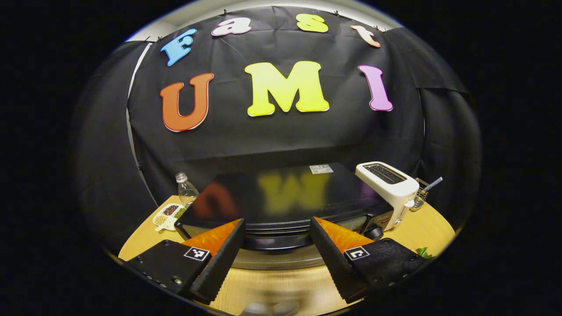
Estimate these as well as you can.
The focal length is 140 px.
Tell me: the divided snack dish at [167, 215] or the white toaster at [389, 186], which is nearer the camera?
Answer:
the white toaster
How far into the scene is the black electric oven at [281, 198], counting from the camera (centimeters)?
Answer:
19.9 cm
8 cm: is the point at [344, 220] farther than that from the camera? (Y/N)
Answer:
Y
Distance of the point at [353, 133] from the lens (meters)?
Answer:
0.525 m
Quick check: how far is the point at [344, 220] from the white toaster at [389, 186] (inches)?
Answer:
7.3 in
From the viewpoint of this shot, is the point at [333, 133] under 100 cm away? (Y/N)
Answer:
Y
